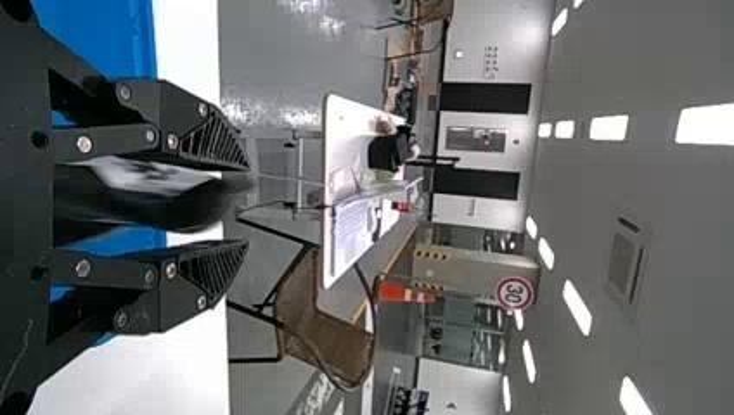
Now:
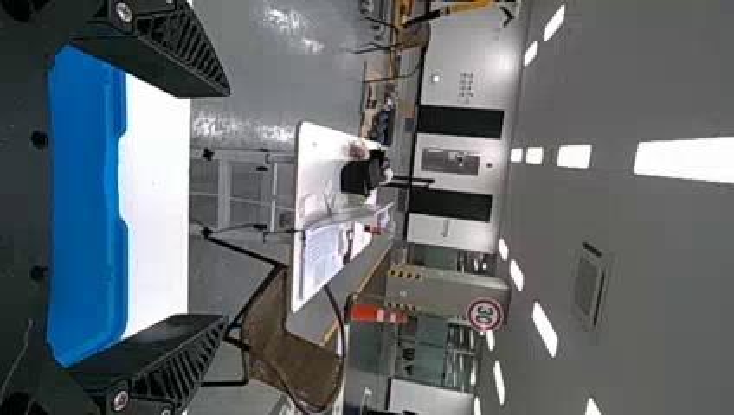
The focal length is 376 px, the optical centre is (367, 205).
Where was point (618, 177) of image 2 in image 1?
[658, 147]
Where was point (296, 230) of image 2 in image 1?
[326, 206]
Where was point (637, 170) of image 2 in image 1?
[680, 139]
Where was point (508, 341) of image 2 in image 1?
[537, 320]
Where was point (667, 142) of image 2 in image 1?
[716, 107]
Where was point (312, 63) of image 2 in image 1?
[333, 41]
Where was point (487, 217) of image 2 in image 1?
[514, 195]
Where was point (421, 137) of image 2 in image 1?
[445, 115]
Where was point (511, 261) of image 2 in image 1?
[540, 240]
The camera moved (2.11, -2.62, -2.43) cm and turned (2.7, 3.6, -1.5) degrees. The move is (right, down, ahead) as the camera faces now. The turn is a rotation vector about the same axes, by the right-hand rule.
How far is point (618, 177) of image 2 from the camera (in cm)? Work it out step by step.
In image 1: (658, 147)
Lens distortion: small
Without the rotation = (658, 147) rotated by (-2.7, -3.6, 1.5) degrees = (622, 174)
Disparity in x = 622 - 618 = 4 px, too small to triangulate
Estimated depth ≈ 347.9 cm
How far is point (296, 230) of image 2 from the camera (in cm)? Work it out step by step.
In image 1: (326, 206)
Lens distortion: small
Without the rotation = (326, 206) rotated by (-2.7, -3.6, 1.5) degrees = (302, 222)
Disparity in y = 222 - 230 = -8 px, too small to triangulate
Estimated depth ≈ 111.9 cm
